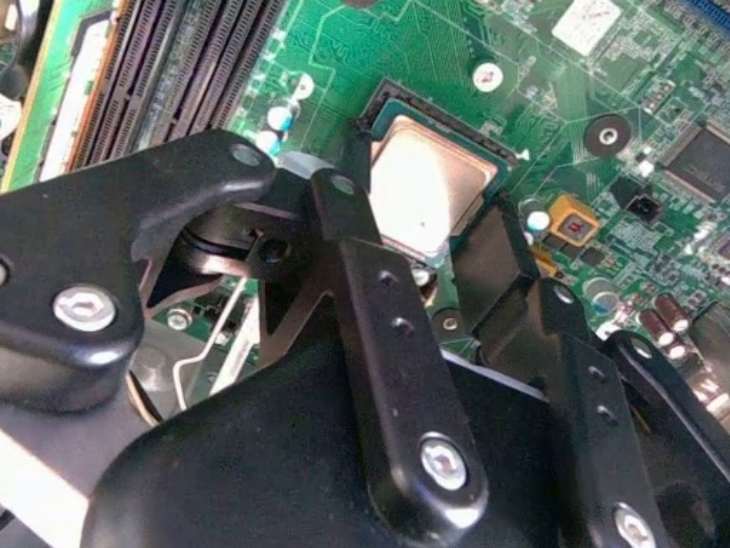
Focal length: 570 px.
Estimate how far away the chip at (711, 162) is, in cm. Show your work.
Physical size ~ 1.6 cm
Edge pixels: (692, 190), (729, 137)
Apparent size = sqrt((729 - 692)**2 + (190 - 137)**2) = 65 px
Depth = focal length * physical size / apparent size = 570 * 1.6 / 65 = 14.0 cm
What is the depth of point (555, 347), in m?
0.100
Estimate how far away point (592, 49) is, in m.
0.138
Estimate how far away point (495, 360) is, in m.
0.120
